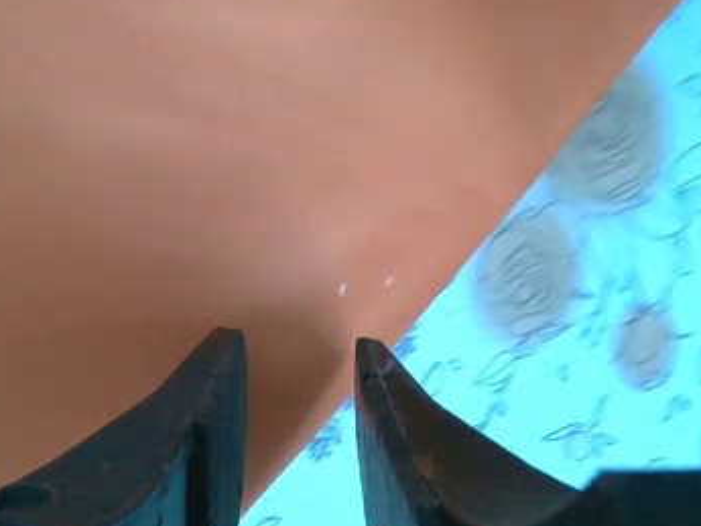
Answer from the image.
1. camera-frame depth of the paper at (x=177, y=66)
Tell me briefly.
Depth: 154 millimeters.
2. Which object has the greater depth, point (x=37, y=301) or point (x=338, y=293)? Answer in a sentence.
The more distant is point (x=338, y=293).
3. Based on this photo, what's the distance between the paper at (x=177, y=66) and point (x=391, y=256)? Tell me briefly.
Straight line: 60 millimeters.
